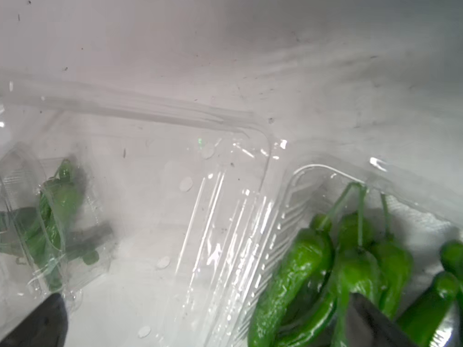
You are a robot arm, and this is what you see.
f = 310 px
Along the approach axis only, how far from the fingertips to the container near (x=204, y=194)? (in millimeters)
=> 127
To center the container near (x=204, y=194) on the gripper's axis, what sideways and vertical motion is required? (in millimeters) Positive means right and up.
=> [-2, -55]
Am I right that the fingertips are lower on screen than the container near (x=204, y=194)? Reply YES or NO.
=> YES.
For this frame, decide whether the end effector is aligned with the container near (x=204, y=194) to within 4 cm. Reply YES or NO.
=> NO.
